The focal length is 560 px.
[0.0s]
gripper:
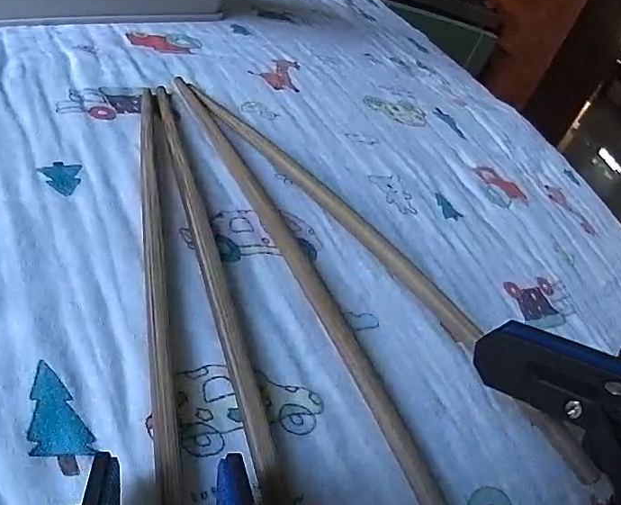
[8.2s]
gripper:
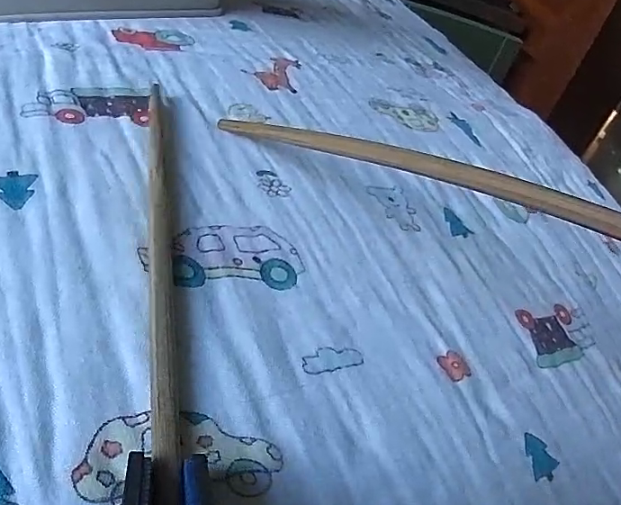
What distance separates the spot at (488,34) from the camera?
Around 37.6in

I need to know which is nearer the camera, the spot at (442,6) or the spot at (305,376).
The spot at (305,376)

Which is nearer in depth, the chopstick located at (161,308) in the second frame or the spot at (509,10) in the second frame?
The chopstick located at (161,308) in the second frame

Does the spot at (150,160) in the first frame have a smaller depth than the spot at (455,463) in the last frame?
No

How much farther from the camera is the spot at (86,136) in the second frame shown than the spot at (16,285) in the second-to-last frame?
1.9in

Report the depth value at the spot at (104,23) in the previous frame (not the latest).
Around 11.8in

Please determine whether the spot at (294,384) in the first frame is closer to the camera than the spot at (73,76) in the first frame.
Yes

